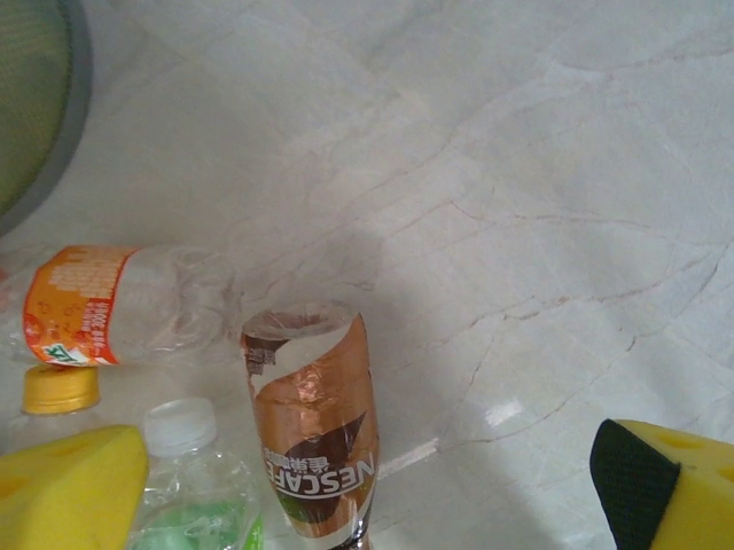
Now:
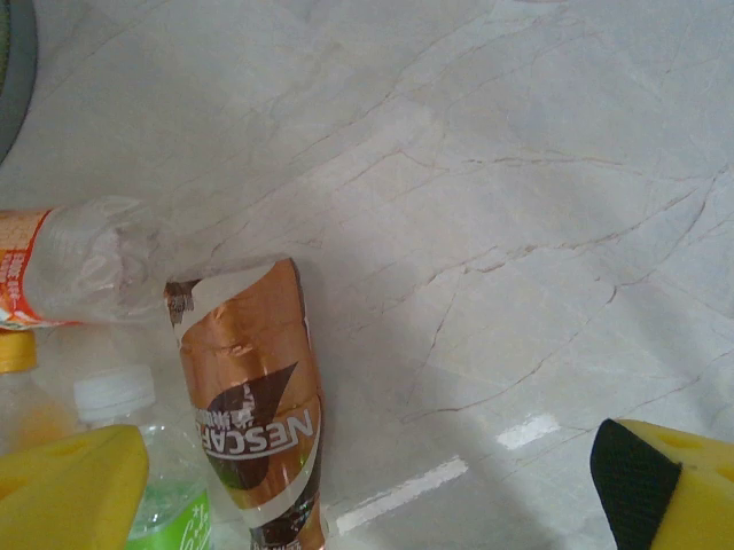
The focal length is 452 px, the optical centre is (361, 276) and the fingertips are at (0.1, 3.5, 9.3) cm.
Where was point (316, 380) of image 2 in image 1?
[375, 422]
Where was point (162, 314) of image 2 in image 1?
[234, 359]
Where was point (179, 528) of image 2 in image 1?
out of view
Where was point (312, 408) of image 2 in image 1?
[374, 449]
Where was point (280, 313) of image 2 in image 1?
[353, 369]
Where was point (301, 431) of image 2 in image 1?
[366, 472]
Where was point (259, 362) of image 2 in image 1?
[337, 416]
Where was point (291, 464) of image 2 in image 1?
[356, 500]
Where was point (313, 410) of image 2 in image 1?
[374, 451]
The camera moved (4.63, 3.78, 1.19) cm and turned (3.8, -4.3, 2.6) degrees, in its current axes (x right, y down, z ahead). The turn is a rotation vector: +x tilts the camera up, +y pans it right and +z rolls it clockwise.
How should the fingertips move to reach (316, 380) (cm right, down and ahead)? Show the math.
Match in image 1: (375, 422)
Lens distortion: small
Corrected for the turn = (375, 422) rotated by (-3.8, 4.3, -2.6) degrees = (417, 455)
Disparity in x = 417 - 316 = 101 px
Pixels from centre = 417 - 361 = 56 px
Depth = (focal length * move right - pixels from centre * move ahead) / disparity = (452 * 4.63 - 56 * 1.19) / 101 = (2092.76 - 66.64) / 101 = 2026.12 / 101 = 20.1 cm
Right of the camera = (x - centre x) * depth / focal length = (316 - 361) * 20.1 / 452 = -2.0 cm
Down from the camera = (y - centre y) * depth / focal length = (380 - 276) * 20.1 / 452 = 4.6 cm
Offset = (right, down, depth) - fingertips = (-2.0, 4.6, 20.1) - (0.1, 3.5, 9.3) = (-2.1, 1.1, 10.8) cm
Is that point where the fingertips would close? no
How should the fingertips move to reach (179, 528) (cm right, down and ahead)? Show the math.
Match in image 1: out of view, so can't triangulate
Depth by eye ~ 19.3 cm
Right of the camera ~ -7.9 cm
Down from the camera ~ 10.9 cm
Offset = (right, down, depth) - fingertips = (-7.9, 10.9, 19.3) - (0.1, 3.5, 9.3) = (-8.0, 7.4, 10.0) cm
Is that point where the fingertips would close? no
